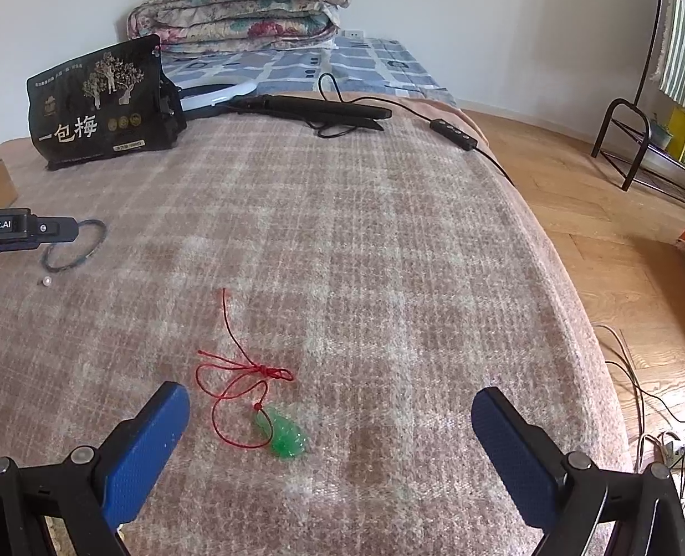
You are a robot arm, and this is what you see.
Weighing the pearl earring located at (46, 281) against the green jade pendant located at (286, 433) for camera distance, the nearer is the green jade pendant.
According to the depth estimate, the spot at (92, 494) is 2 inches from the camera.
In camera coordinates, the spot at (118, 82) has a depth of 12 inches.
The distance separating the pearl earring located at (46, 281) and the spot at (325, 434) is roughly 10 inches.
